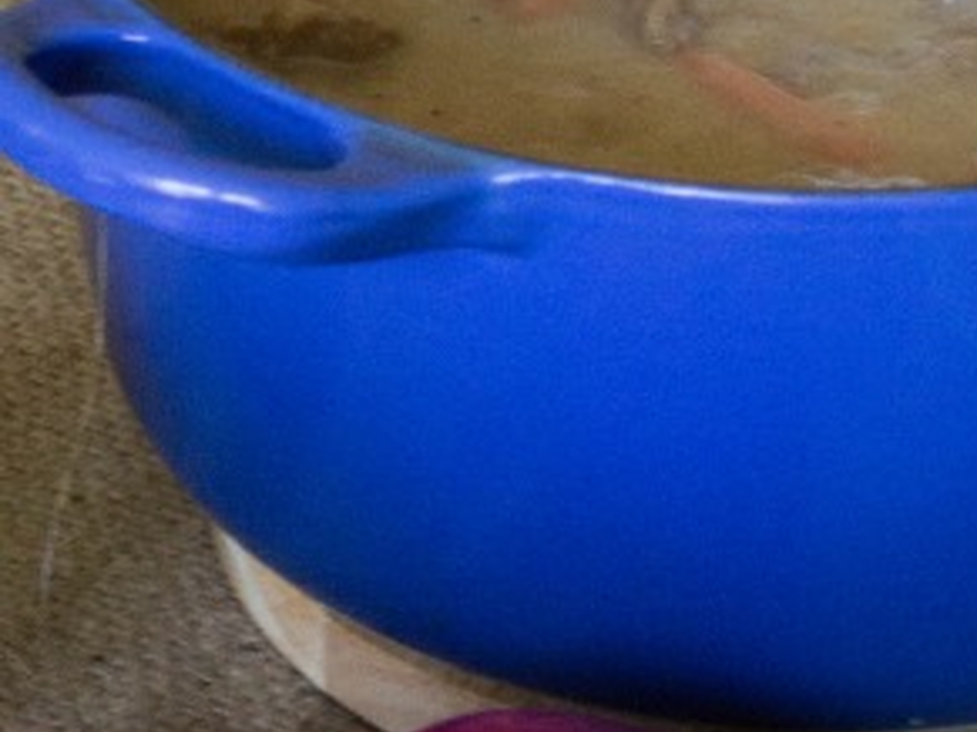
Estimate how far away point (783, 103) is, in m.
1.17
